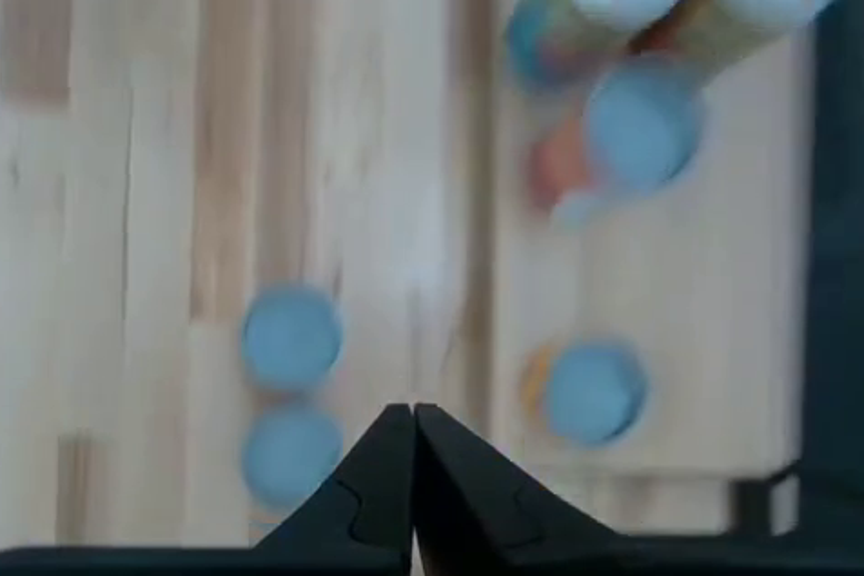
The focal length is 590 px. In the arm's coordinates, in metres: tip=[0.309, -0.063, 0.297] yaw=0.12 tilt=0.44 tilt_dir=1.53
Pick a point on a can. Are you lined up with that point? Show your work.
Can: at (618, 148)
Where the gripper would land: (339, 390)
Gap right in the picture: about 0.137 m
Gap up in the picture: about 0.128 m
Picture right, in the arm's axes = (cos(yaw), sin(yaw)) = (cos(0.12), sin(0.12)) = (0.993, 0.120)
Picture up, in the arm's axes = (-sin(yaw), cos(yaw)) = (-0.120, 0.993)
Move = gap right * picture right + gap up * picture up = 0.137 * (0.993, 0.120) + 0.128 * (-0.120, 0.993) = (0.121, 0.144) m
Goal = tip + move = (0.309, -0.063) + (0.121, 0.144) = (0.430, 0.081) m
Distance to move = sqrt(0.121^2 + 0.144^2) = 0.188 m
Lined up (within 0.02 m)? 0.188 >= 0.02, so no
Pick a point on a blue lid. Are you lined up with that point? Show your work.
Blue lid: at (291, 335)
Where the gripper would land: (339, 390)
Gap right in the picture: about -0.032 m
Gap up in the picture: about 0.034 m
Picture right, in the arm's axes = (cos(yaw), sin(yaw)) = (cos(0.12), sin(0.12)) = (0.993, 0.120)
Picture up, in the arm's axes = (-sin(yaw), cos(yaw)) = (-0.120, 0.993)
Move = gap right * picture right + gap up * picture up = -0.032 * (0.993, 0.120) + 0.034 * (-0.120, 0.993) = (-0.036, 0.030) m
Goal = tip + move = (0.309, -0.063) + (-0.036, 0.030) = (0.273, -0.033) m
Distance to move = sqrt((-0.036)^2 + 0.030^2) = 0.047 m
Lined up (within 0.02 m)? 0.047 >= 0.02, so no
